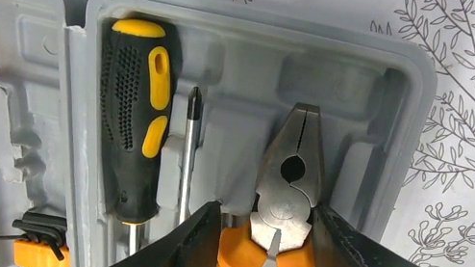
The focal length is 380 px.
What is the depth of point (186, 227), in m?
0.110
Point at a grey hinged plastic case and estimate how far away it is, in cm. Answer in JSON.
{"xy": [27, 155], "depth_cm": 18.0}
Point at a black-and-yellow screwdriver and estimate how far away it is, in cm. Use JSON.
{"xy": [138, 86], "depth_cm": 13.4}
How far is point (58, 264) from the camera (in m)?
0.199
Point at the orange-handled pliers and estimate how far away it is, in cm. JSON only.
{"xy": [289, 176], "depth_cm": 14.0}
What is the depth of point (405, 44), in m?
0.116
